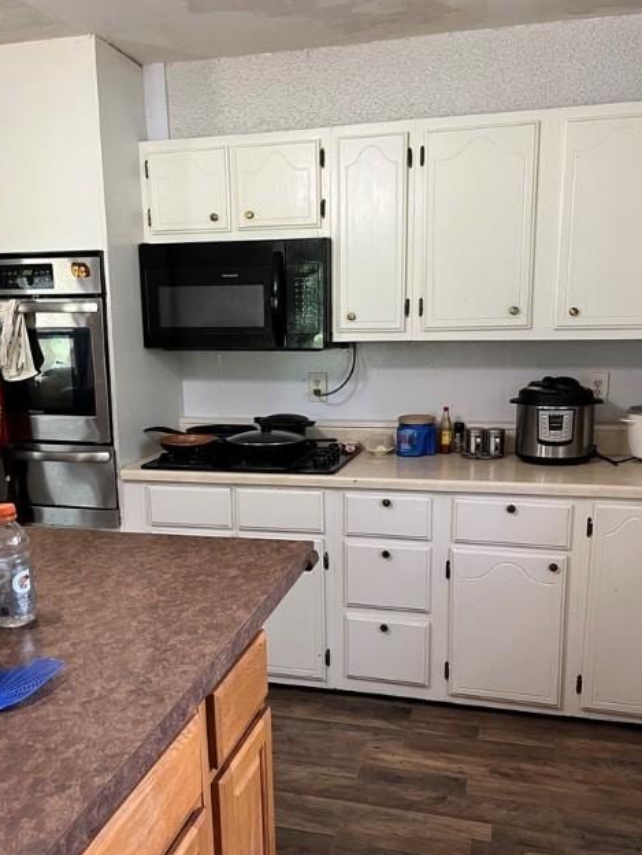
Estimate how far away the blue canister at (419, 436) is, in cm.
306.4
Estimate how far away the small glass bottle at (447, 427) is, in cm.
313.7
